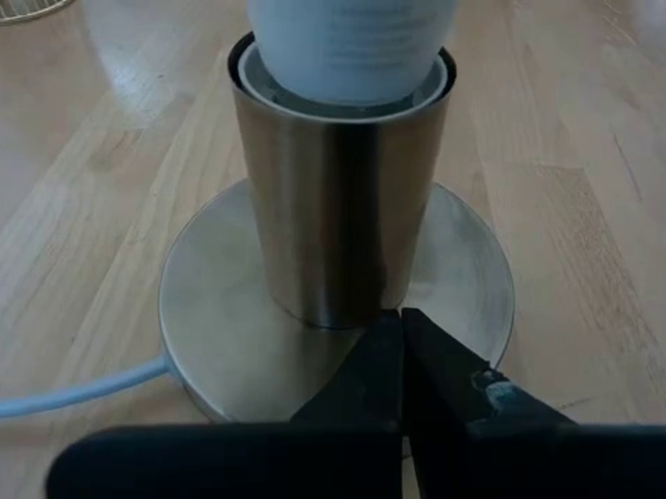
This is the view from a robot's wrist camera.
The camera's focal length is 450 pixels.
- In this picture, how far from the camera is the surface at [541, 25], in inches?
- Around 10.7 inches
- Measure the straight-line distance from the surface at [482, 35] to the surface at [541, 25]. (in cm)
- Around 4.4 centimetres
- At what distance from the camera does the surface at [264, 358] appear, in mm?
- Around 117 millimetres
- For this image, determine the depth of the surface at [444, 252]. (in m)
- Around 0.140 metres
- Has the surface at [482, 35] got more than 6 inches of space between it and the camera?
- Yes
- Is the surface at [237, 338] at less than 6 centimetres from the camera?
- No
